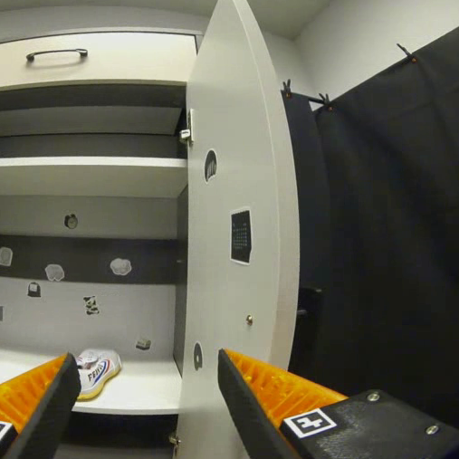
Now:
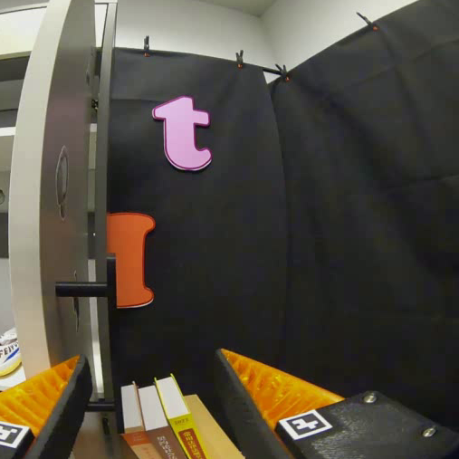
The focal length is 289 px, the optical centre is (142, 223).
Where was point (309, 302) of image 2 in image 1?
[350, 321]
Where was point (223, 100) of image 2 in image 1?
hidden
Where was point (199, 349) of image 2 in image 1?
hidden
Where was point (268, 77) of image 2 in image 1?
[313, 106]
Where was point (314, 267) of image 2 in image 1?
[356, 289]
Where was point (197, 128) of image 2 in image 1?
hidden
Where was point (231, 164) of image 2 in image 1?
hidden
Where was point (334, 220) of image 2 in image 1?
[375, 245]
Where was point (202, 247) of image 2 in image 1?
hidden
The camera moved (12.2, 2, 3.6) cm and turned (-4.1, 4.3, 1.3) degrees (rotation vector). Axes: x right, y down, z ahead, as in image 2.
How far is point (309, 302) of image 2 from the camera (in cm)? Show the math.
Match in image 1: (350, 321)
Lens distortion: too large to triangulate
Estimated depth ≈ 75.3 cm
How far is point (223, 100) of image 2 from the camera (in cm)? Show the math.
Match in image 1: hidden, so can't triangulate
Estimated depth ≈ 87.8 cm
